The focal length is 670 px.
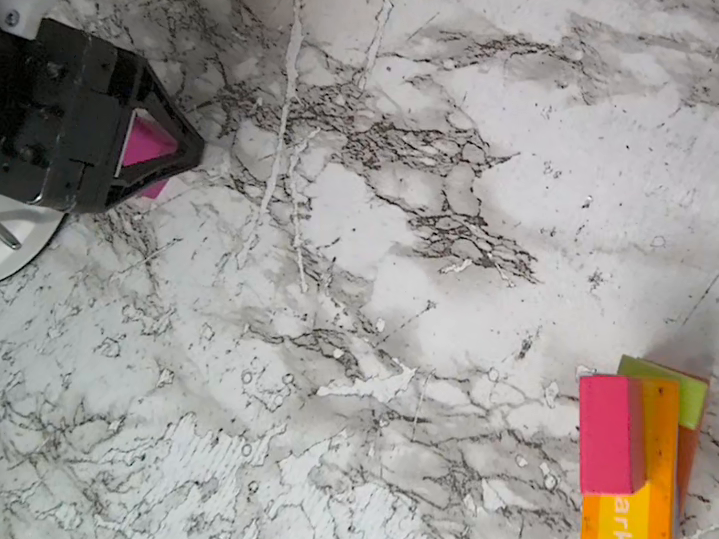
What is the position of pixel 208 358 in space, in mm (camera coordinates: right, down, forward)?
(-67, 39, 363)

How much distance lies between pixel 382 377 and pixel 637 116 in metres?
0.16

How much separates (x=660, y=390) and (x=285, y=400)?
18.6 centimetres

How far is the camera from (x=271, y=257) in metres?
0.36

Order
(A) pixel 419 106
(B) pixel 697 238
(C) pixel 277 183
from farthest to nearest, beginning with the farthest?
(C) pixel 277 183 → (A) pixel 419 106 → (B) pixel 697 238

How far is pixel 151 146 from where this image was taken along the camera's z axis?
1.196 ft

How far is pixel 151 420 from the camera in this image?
372mm

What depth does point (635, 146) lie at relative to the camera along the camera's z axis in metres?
0.28

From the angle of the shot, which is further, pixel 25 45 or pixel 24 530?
pixel 24 530

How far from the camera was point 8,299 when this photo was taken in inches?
17.13

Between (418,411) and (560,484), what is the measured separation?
0.227 ft

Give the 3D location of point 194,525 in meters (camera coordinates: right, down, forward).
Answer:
(-0.068, 0.107, 0.348)

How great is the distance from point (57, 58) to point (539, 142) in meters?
0.19

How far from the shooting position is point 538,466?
10.75 inches

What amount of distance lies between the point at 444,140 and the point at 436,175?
0.02 meters

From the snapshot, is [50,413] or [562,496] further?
[50,413]

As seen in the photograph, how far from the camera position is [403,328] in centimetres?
31.5

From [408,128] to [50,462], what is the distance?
236 mm

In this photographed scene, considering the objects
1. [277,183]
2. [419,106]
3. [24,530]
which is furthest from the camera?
[24,530]

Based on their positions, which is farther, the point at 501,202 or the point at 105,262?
the point at 105,262

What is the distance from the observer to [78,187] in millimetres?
308

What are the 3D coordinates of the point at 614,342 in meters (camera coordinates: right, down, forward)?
(0.105, 0.029, 0.265)

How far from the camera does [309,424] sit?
329 millimetres
